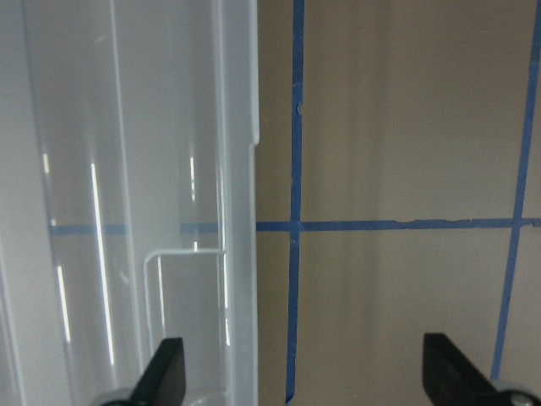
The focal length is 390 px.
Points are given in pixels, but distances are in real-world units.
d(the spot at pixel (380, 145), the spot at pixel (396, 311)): 0.178 m.
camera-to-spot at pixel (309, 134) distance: 0.372 m.
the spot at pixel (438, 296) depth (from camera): 0.423 m.
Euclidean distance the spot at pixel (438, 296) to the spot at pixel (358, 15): 0.296 m.
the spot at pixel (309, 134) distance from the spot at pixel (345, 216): 0.089 m.
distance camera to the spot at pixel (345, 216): 0.393 m.
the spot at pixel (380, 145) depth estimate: 0.382 m.
